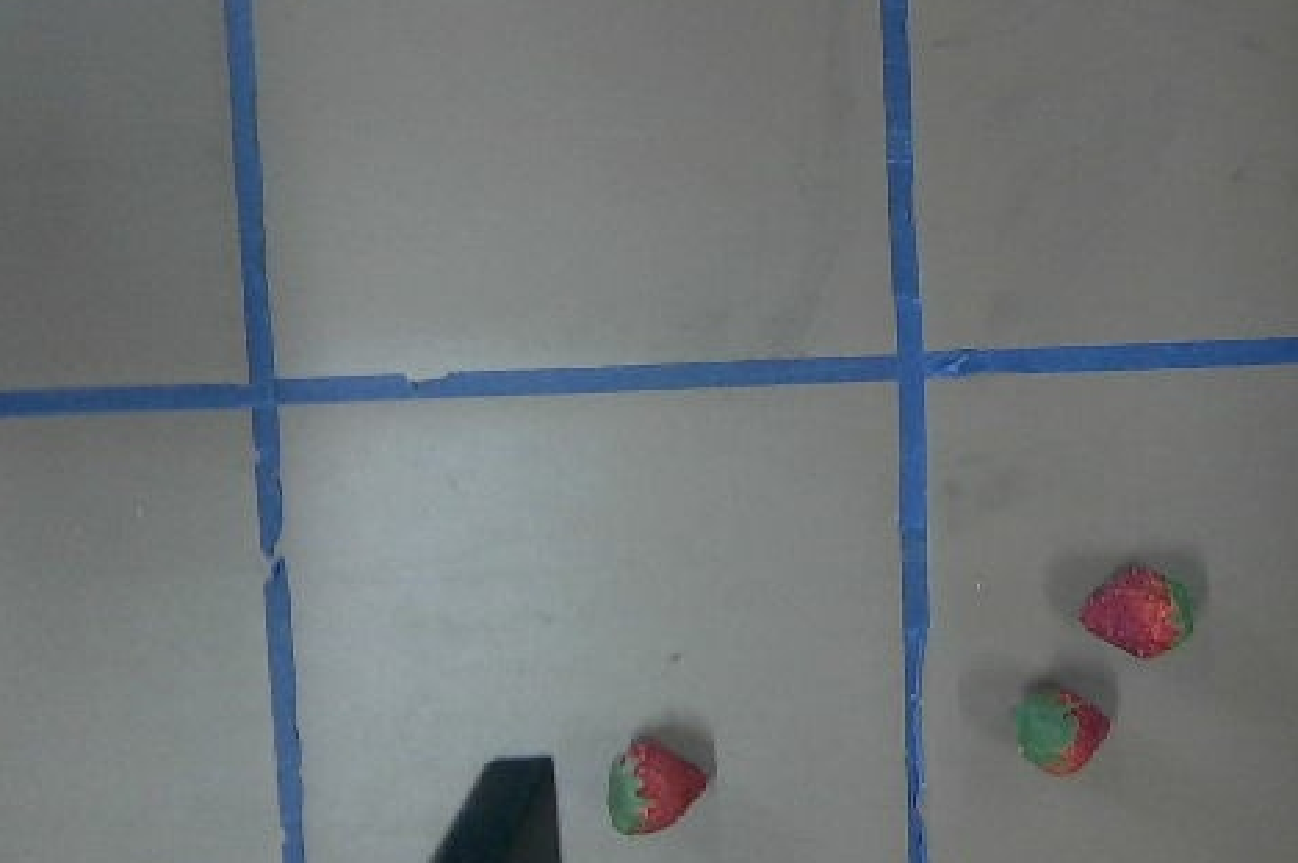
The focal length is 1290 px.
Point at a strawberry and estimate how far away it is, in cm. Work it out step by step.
Location: (651, 789)
Endpoints: (616, 758), (677, 819)
Apparent size = sqrt((677 - 616)^2 + (819 - 758)^2) = 86 px
True size: about 3.1 cm
Depth = focal length * true size / apparent size = 1290 * 3.1 / 86 = 46.5 cm
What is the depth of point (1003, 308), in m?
0.478
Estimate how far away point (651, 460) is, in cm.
48.4
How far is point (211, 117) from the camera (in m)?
0.473
